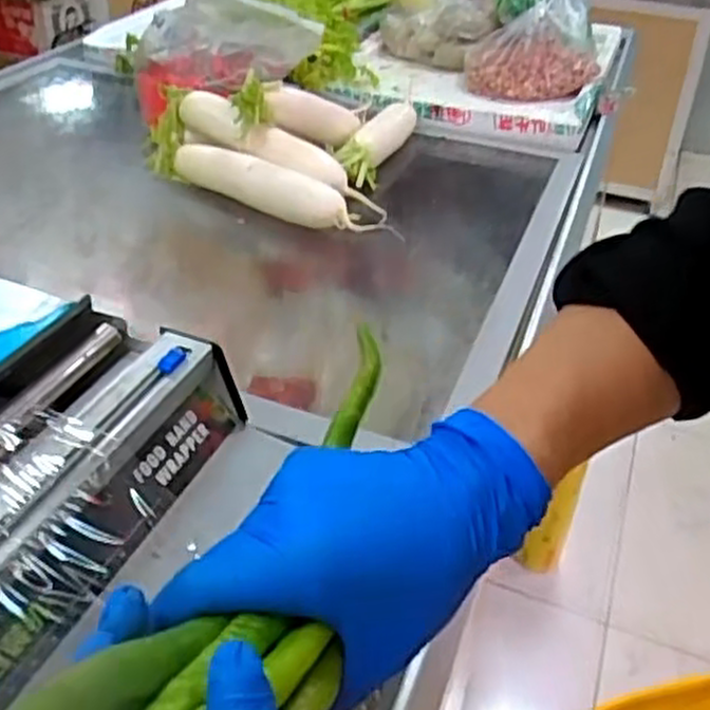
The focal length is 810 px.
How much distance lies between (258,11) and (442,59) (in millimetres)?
433

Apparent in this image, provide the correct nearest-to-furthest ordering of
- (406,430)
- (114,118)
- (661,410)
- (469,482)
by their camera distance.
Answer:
(469,482)
(661,410)
(406,430)
(114,118)

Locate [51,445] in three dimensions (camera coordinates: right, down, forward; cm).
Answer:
(-17.0, 4.9, 46.7)

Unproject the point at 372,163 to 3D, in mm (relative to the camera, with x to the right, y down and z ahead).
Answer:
(23, -249, 1027)

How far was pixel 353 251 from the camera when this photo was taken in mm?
1098

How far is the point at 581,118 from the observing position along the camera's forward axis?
1.198 m

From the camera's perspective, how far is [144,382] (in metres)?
0.510

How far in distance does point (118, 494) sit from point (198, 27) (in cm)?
92.1

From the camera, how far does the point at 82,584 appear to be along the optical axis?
0.456 meters

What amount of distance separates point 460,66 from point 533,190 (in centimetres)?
41.9

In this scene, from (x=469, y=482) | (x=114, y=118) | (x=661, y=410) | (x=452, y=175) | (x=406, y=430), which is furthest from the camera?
(x=114, y=118)

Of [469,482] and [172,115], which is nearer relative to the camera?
[469,482]

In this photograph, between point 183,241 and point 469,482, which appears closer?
point 469,482

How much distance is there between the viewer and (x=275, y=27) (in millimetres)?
1139

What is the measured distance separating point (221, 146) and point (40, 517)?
2.257ft

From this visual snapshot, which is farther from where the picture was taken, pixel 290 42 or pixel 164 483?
pixel 290 42

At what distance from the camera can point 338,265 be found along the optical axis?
3.690 ft

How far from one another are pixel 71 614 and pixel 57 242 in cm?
67.9

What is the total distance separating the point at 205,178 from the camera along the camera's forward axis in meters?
1.006

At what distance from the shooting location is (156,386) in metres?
0.508

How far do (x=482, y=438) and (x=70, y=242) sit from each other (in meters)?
0.828

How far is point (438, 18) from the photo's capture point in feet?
4.784

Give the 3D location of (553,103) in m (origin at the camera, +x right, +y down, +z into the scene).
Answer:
(0.329, -0.417, 1.296)
